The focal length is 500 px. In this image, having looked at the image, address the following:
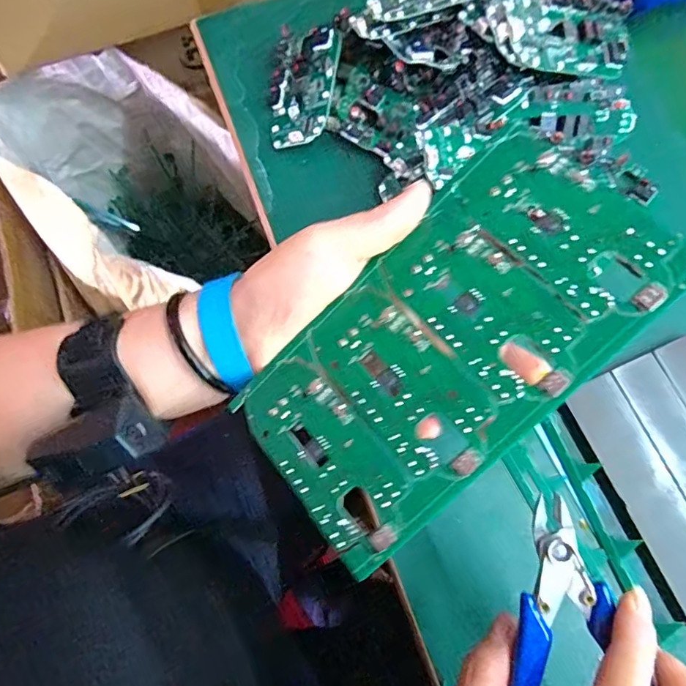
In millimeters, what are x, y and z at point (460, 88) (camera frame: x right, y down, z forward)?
(78, -166, 356)

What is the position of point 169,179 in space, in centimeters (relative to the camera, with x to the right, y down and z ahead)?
(-25.7, -23.6, 77.3)

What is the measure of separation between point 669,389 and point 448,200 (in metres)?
0.189

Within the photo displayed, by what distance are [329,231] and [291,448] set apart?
102 millimetres

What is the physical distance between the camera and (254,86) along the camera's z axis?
39.0cm

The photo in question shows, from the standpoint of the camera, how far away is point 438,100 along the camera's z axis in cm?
35.9

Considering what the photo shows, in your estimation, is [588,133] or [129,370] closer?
[129,370]

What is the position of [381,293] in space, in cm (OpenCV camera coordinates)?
(1.8, -2.2, 24.3)

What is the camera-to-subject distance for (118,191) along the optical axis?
74.9cm

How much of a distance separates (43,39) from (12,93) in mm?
104

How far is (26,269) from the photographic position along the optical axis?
62.0 cm

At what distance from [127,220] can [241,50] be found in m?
0.442

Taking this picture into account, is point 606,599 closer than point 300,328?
Yes

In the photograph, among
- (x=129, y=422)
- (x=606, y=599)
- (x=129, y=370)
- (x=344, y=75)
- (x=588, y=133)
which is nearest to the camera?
(x=606, y=599)

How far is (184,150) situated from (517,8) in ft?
1.785

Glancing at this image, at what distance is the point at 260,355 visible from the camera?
0.254 meters

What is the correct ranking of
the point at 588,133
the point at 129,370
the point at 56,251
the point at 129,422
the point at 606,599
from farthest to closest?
the point at 56,251 → the point at 588,133 → the point at 129,370 → the point at 129,422 → the point at 606,599

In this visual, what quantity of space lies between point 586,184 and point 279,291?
0.465ft

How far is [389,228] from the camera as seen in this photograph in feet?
0.778

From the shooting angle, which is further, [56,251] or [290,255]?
[56,251]

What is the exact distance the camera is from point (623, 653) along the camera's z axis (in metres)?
0.176

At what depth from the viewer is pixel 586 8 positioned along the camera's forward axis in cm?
34.6

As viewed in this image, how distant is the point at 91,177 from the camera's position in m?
0.717
